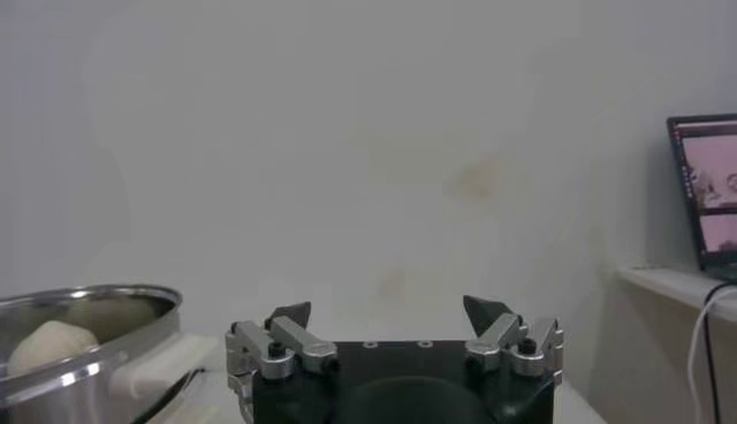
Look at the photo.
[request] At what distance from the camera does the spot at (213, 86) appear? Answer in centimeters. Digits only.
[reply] 64.3
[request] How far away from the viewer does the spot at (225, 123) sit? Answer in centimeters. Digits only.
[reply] 65.0
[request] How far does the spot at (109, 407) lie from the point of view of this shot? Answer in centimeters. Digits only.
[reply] 27.4
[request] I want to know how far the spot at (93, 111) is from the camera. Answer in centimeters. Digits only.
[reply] 65.0
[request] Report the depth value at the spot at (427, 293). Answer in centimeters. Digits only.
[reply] 67.7
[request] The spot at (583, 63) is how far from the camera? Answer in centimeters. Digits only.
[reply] 63.8
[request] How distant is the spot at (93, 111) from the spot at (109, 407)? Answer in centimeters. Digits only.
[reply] 57.5
